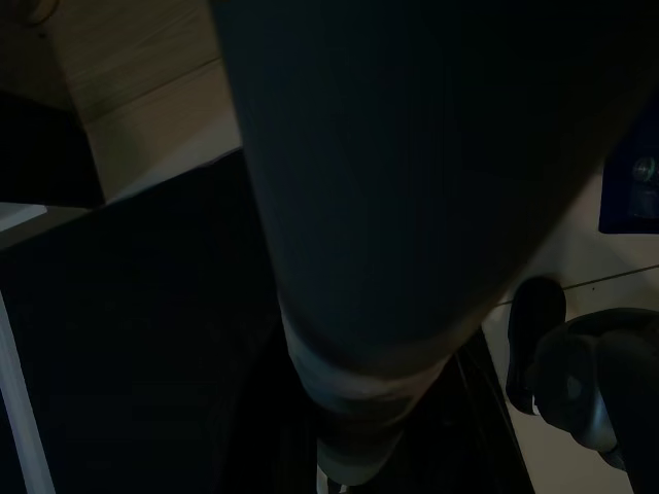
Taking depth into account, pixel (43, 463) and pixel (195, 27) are 86.5 cm apart.
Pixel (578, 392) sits 29.5 cm from the camera.
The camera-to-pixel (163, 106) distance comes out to 69.0 cm.
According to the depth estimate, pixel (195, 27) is 66.3 cm from the camera.
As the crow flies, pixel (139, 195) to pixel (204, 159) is 14.3 cm.
